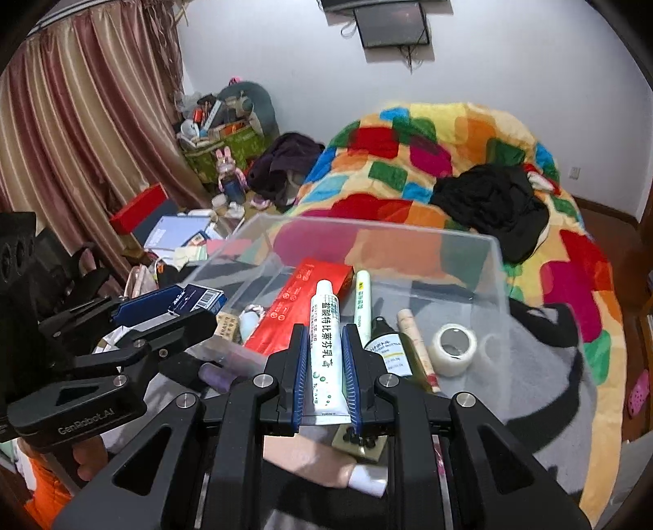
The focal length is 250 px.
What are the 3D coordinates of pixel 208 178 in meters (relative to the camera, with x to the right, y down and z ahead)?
(-0.878, -0.718, 1.736)

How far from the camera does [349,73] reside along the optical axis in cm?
123.5

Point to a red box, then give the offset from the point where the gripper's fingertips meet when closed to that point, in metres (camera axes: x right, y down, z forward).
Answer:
[292,301], offset (-0.028, -0.008, 0.107)

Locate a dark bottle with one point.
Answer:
(387, 350)

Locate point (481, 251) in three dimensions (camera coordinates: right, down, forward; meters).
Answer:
(0.145, -0.018, 0.194)

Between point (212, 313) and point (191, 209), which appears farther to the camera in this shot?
point (191, 209)

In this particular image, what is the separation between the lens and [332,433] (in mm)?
160

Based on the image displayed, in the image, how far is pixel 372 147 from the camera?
26.69 inches

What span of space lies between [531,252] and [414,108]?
595 mm

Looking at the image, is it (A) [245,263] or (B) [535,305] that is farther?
(B) [535,305]

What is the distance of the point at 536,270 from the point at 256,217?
1.646 ft

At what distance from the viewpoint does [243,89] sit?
143.8cm

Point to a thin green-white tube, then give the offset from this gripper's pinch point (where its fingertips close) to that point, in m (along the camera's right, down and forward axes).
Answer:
(362,301), offset (0.038, -0.007, 0.107)

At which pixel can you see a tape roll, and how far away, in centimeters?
(453, 349), 17.0 centimeters

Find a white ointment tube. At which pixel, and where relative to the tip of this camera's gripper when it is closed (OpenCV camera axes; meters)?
(327, 346), offset (0.002, -0.003, -0.019)

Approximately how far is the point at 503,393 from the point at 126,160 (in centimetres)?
199.4

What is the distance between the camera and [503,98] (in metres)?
0.94

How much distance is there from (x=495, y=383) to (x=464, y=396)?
0.07m

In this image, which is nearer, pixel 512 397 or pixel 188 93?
pixel 512 397

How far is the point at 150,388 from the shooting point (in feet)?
0.68

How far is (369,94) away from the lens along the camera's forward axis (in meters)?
1.30

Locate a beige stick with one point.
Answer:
[414,338]

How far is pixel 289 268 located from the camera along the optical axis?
320mm
